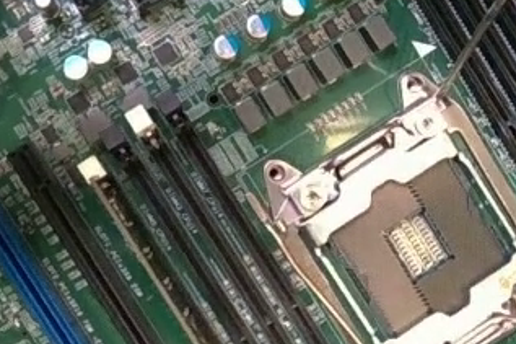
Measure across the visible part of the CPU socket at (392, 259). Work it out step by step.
True size ~ 7.7 cm
Edges: (323, 302), (510, 187)
Size in the image = sqrt((510 - 323)**2 + (302 - 187)**2) = 220 px
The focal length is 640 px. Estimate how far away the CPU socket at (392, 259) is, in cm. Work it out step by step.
Depth = focal length * true size / size in the image = 640 * 7.7 / 220 = 22.4 cm
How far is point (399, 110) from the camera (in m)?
0.22
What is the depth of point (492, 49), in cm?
21.6
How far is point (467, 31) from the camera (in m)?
0.22
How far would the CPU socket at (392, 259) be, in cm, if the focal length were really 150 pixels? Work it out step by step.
Depth = focal length * true size / size in the image = 150 * 7.7 / 220 = 5.2 cm
